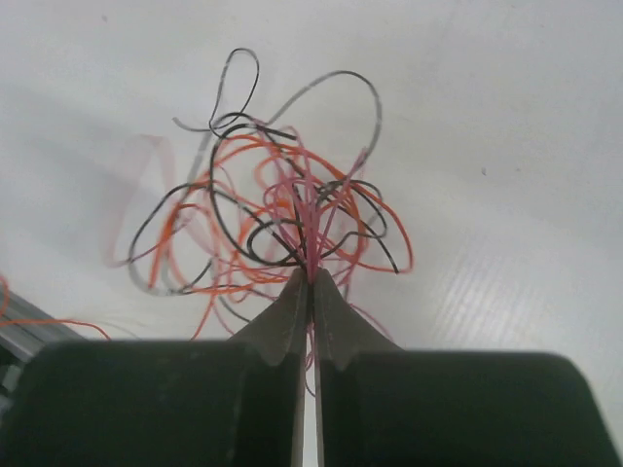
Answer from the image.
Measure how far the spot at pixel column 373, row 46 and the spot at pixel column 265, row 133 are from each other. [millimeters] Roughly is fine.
111

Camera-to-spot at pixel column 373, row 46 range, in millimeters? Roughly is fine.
303

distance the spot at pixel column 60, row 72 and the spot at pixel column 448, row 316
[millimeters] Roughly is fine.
415

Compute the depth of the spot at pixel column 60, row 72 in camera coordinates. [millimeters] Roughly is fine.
363

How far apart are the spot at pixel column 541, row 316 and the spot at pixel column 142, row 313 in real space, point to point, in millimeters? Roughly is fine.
307

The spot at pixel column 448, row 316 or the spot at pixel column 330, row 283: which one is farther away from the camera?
spot at pixel column 448, row 316

